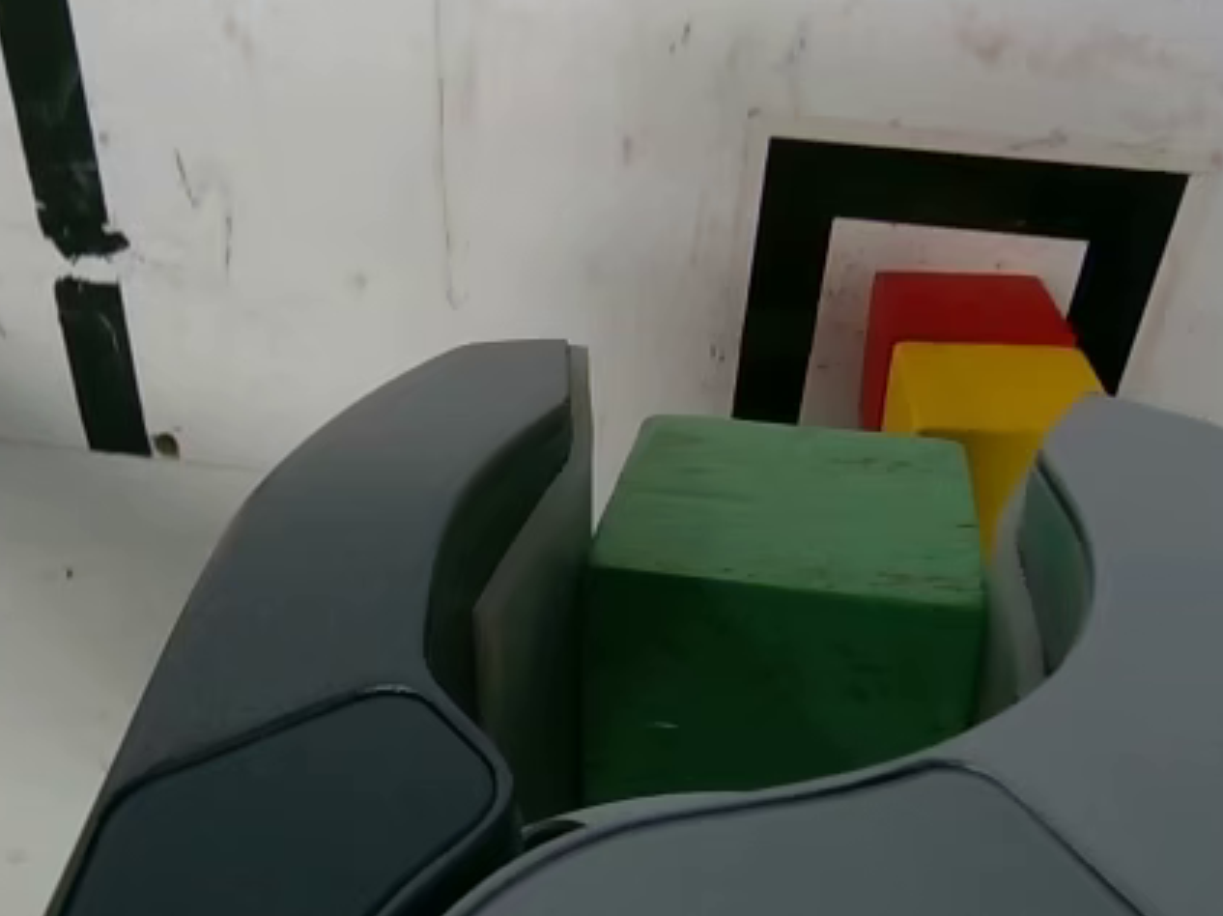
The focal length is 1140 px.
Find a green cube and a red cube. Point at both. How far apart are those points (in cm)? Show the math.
Green cube: pixel (836, 662), depth ≈ 11.2 cm
Red cube: pixel (983, 308), depth ≈ 26.4 cm
Offset across the image ≈ 9.5 cm
Depth offset = 26.4 - 11.2 = 15.2 cm
Total distance = sqrt(offset across the image^2 + depth offset^2) = sqrt(9.5^2 + 15.2^2) = 17.9 cm
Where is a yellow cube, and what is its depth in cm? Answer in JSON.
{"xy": [998, 401], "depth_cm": 22.4}
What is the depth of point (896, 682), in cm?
11.1
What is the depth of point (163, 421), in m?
0.334
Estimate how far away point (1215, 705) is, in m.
0.069
